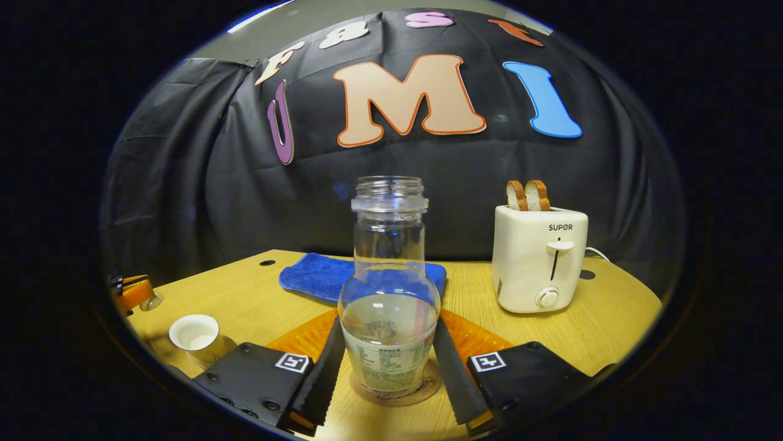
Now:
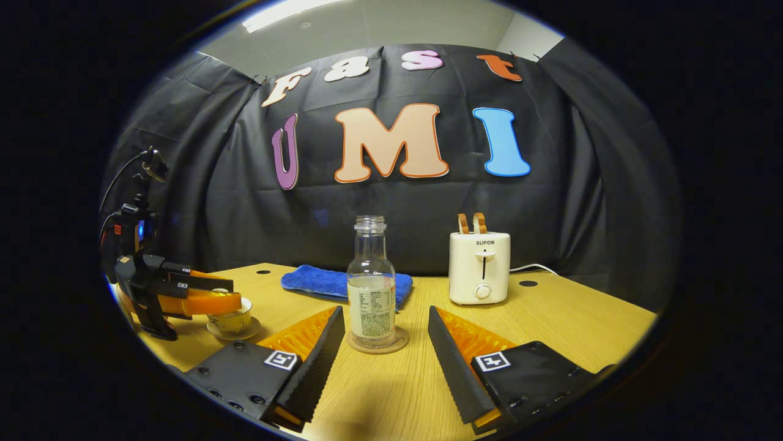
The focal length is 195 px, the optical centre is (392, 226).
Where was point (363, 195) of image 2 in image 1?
[376, 160]
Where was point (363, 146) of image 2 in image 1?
[371, 101]
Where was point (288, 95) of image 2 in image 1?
[281, 69]
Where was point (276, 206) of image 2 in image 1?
[279, 184]
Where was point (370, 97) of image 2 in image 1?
[374, 53]
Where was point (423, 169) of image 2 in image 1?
[452, 125]
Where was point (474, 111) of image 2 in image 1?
[505, 64]
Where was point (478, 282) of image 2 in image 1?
[544, 284]
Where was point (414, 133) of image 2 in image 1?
[435, 84]
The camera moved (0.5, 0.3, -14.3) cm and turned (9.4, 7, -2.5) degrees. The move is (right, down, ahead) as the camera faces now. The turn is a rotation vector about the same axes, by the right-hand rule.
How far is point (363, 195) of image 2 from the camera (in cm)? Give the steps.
In image 1: (376, 160)
Lens distortion: too large to triangulate
Depth ≈ 61.9 cm
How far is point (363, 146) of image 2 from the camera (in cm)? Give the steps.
In image 1: (371, 101)
Lens distortion: too large to triangulate
Depth ≈ 59.4 cm
